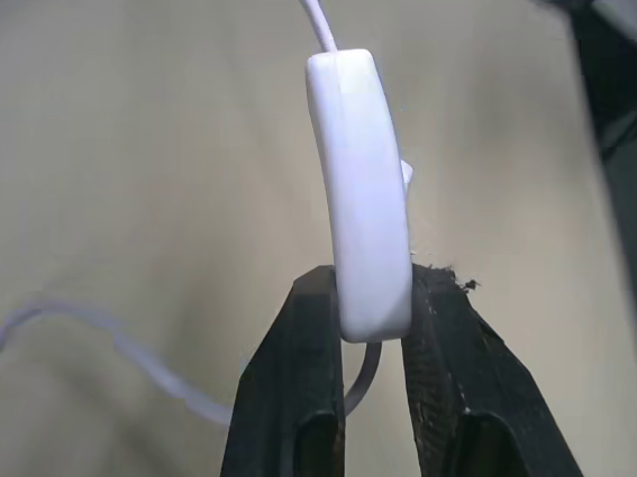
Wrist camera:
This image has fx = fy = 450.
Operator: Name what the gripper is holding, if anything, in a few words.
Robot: a white plastic piece with a cord
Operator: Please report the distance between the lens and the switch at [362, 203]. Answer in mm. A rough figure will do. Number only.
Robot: 80
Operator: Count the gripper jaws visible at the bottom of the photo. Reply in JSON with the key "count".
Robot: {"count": 2}
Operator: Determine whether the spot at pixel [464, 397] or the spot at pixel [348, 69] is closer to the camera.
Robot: spot at pixel [464, 397]
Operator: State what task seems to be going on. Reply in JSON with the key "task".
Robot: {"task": "gripping and handling a corded white plastic object"}
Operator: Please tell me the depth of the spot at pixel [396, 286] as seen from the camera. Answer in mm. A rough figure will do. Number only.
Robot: 80
